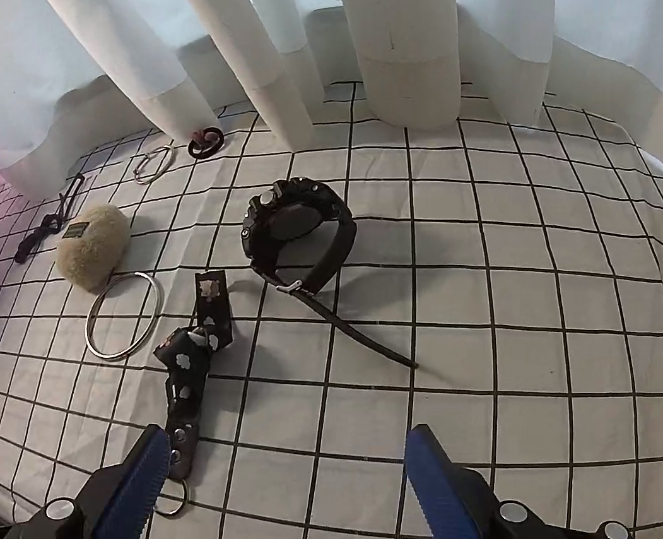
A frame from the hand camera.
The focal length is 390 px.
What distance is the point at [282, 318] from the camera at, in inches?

I'd say 9.2 in.

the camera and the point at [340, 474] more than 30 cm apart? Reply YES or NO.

NO

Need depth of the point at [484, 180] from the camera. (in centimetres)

Somewhere near 27.1 cm.

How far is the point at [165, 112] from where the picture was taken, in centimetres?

The camera is 32.2 cm from the point at [165, 112].

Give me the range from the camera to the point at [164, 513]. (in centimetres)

Roughly 17.4 cm.

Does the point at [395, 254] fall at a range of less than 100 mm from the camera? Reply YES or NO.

NO

